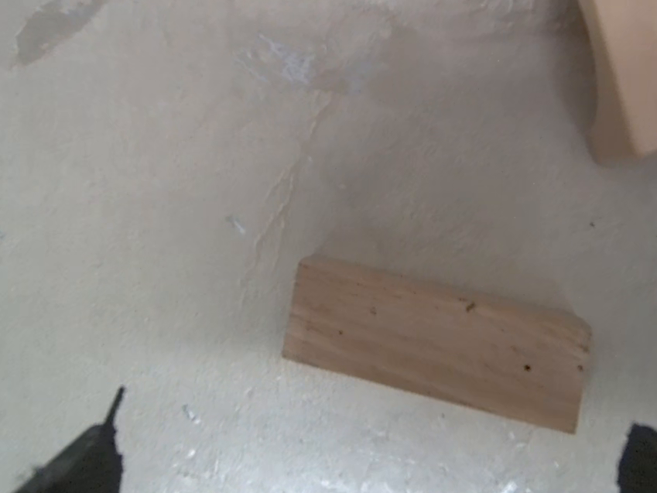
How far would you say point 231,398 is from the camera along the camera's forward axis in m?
0.163

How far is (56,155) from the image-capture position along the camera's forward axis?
0.169m

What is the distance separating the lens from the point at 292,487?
16.1cm

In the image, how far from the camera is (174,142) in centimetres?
16.1

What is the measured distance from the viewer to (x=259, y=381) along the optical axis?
0.528ft

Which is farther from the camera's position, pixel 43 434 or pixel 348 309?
pixel 43 434

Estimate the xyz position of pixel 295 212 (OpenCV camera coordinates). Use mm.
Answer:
(-9, -10, 155)

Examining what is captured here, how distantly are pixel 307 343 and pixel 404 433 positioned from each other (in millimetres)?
38

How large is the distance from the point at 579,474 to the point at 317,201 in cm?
9.9

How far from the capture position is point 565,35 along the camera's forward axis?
0.440 feet

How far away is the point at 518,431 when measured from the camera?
0.147m

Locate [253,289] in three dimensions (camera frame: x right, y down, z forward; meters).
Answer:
(-0.021, 0.011, 0.159)

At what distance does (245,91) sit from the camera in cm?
15.5

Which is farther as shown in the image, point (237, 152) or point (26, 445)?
point (26, 445)

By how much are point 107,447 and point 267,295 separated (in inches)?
2.55

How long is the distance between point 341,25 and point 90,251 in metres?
0.100

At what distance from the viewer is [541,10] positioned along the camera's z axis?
135 mm

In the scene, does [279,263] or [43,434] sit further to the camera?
[43,434]

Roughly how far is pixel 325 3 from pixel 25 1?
9.8 centimetres

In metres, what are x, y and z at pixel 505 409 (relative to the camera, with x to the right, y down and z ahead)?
(0.044, 0.037, 0.133)

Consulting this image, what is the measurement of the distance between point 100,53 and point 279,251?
81mm
